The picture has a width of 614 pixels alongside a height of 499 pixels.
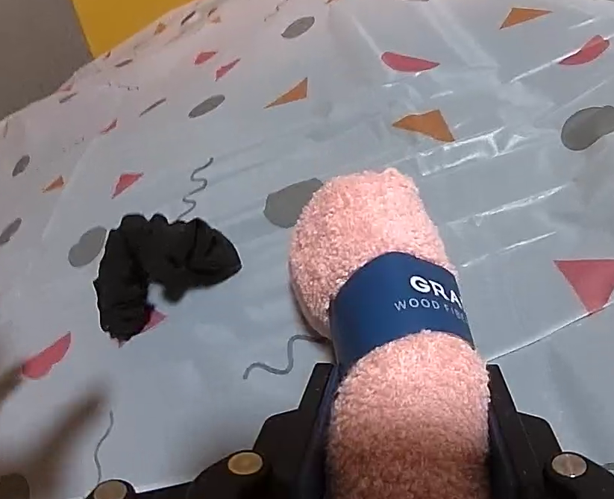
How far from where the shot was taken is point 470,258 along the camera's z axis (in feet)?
0.511

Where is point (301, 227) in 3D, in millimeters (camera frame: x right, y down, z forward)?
(-2, -7, 145)

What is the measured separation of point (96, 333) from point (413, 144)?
0.177 meters

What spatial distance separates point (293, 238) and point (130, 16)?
0.855 metres

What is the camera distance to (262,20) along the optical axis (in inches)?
15.89

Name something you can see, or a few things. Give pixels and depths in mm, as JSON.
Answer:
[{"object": "pink fluffy towel roll", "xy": [401, 406], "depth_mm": 86}, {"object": "scrunchie", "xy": [161, 269], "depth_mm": 183}]

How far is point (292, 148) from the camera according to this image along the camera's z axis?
0.802ft

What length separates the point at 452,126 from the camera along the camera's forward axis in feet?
0.682

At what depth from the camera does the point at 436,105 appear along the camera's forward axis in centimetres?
22.2

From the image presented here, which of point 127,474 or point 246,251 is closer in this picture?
point 127,474

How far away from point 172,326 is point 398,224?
4.42 inches

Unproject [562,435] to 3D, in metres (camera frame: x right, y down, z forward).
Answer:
(0.067, 0.052, 0.103)

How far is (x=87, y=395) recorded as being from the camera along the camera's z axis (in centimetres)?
18.0

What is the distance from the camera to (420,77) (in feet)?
0.797

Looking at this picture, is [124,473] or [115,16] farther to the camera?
[115,16]

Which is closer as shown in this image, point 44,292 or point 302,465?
point 302,465

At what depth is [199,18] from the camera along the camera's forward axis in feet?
2.037

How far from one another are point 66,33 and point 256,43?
681 mm
